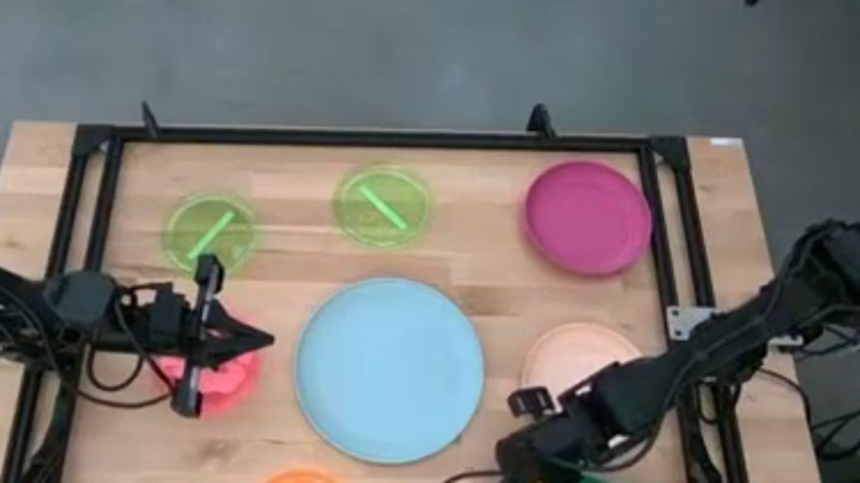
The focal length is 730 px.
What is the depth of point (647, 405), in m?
0.723
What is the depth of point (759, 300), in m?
0.677
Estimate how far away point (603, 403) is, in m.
0.746
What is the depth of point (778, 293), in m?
0.667
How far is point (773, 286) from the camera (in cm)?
66.9
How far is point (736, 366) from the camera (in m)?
0.887
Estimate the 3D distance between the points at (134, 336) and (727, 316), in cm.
61.3
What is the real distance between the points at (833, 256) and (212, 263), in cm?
63.2
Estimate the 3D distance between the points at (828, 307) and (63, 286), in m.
0.740
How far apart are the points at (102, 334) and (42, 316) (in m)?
0.086
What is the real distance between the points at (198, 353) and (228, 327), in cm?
4.3
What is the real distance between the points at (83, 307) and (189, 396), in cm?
14.3
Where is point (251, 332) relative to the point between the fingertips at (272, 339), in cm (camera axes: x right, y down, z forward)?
-2.3, -0.8, -0.5
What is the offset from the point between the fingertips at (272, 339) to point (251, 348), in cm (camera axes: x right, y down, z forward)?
-2.4, 1.1, 0.1
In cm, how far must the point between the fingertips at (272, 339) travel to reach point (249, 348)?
2.8
